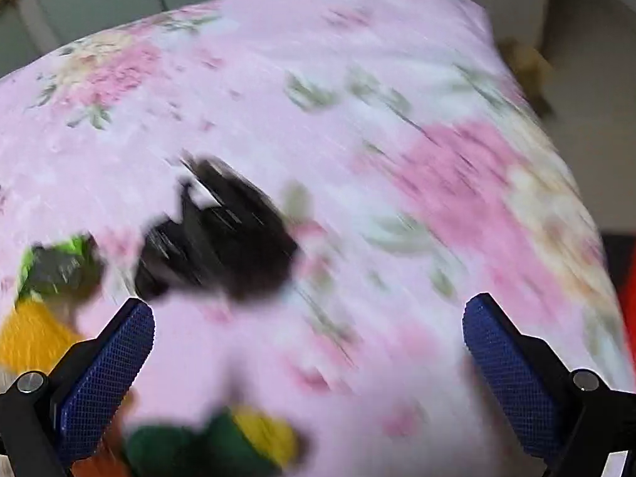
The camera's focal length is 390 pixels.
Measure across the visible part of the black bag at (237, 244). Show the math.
Physical size ≈ 6.8 cm
Opposite edges: (155, 222), (296, 261)
Size in pixels = √((296 − 155)² + (261 − 222)²) = 146 px
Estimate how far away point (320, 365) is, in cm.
15.1
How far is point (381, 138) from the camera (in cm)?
21.6
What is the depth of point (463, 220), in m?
0.175
